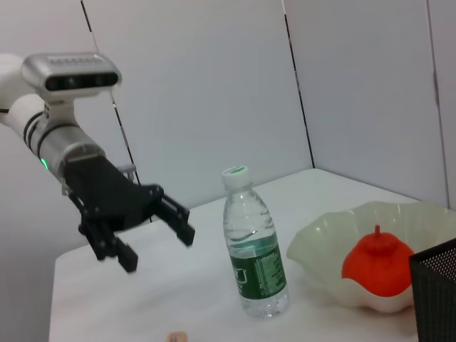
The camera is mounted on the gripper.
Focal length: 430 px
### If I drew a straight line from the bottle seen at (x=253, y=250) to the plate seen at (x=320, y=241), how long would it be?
14.4 centimetres

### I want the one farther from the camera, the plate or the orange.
The plate

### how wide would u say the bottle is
5.9 centimetres

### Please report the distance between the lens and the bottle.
48.3 centimetres

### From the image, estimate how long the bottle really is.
18.1 centimetres

